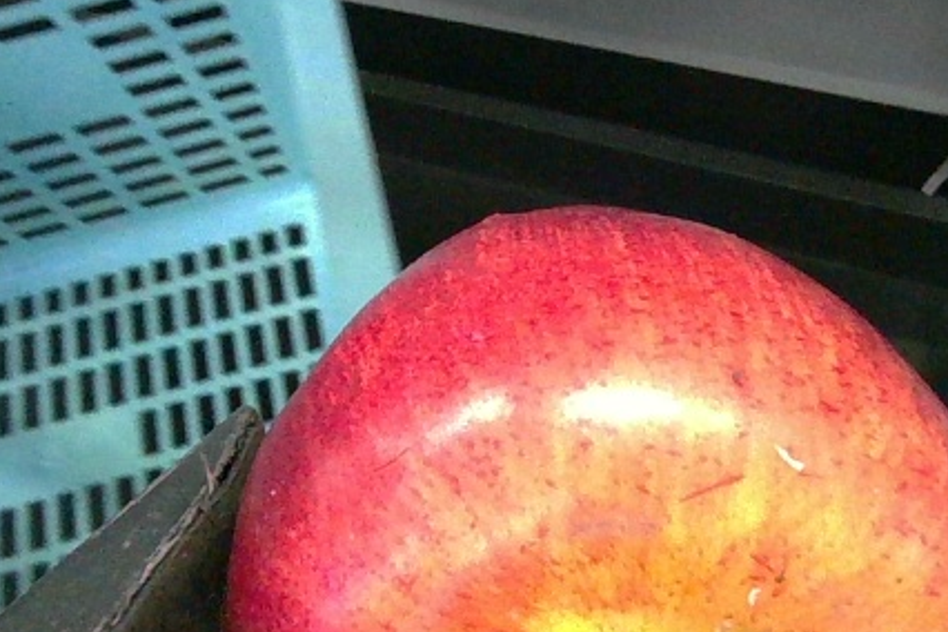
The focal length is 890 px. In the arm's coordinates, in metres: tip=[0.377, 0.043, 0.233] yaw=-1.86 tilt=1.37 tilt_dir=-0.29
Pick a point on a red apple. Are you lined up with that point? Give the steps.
Red apple: at (619, 439)
Going straight down, the gripper lands at: (599, 445)
Offset right in the picture ≈ -0.002 m
Offset up in the picture ≈ -0.019 m
Picture right, in the arm's axes = (cos(yaw), sin(yaw)) = (cos(-1.86), sin(-1.86)) = (-0.285, -0.958)
Picture up, in the arm's axes = (-sin(yaw), cos(yaw)) = (0.958, -0.285)
Move = offset right × picture right + offset up × picture up = -0.002 × (-0.285, -0.958) + (-0.019) × (0.958, -0.285) = (-0.018, 0.007) m
Goal = tip + move = (0.377, 0.043) + (-0.018, 0.007) = (0.359, 0.050) m
Length of the move = √((-0.018)² + 0.007²) = 0.019 m
Lined up (within 0.02 m)? 0.019 < 0.02, so yes
